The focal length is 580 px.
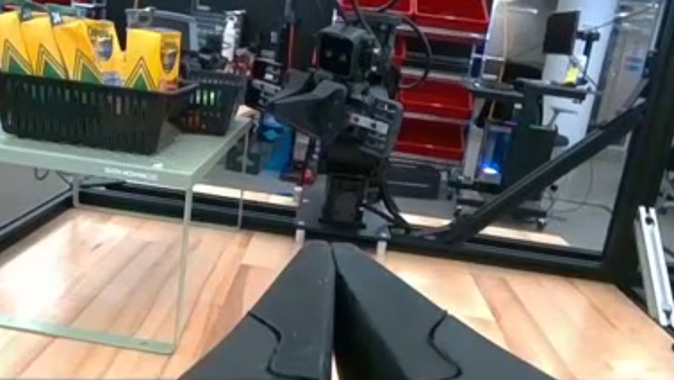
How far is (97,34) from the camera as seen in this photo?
45.0cm

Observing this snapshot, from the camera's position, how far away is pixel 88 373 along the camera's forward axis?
41.5 cm

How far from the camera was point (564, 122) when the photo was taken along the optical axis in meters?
4.224

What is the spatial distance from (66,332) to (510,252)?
561mm

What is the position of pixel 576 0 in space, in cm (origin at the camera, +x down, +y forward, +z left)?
(-149.1, 468.3, -186.8)

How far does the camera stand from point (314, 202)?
32.52 inches

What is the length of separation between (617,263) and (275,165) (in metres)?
2.840

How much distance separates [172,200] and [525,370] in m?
0.760

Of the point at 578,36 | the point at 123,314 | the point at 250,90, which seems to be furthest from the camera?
the point at 578,36

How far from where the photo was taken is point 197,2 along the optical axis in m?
3.835

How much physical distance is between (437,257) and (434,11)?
3.630m

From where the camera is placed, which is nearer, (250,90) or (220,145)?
(220,145)

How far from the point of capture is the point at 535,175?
765mm

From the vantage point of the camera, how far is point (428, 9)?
4108 mm

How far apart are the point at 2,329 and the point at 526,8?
435.6 cm

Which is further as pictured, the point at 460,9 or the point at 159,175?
the point at 460,9

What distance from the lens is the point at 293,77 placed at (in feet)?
1.969

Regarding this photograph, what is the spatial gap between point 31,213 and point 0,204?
2.614 metres

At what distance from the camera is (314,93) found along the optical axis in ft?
1.886

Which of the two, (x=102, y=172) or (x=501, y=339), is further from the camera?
(x=501, y=339)

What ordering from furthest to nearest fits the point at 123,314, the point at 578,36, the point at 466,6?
the point at 466,6, the point at 578,36, the point at 123,314

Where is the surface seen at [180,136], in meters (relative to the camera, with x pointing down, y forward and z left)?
(-0.052, 0.551, 0.153)

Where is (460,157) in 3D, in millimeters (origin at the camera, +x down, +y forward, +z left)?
(-219, 3972, -816)
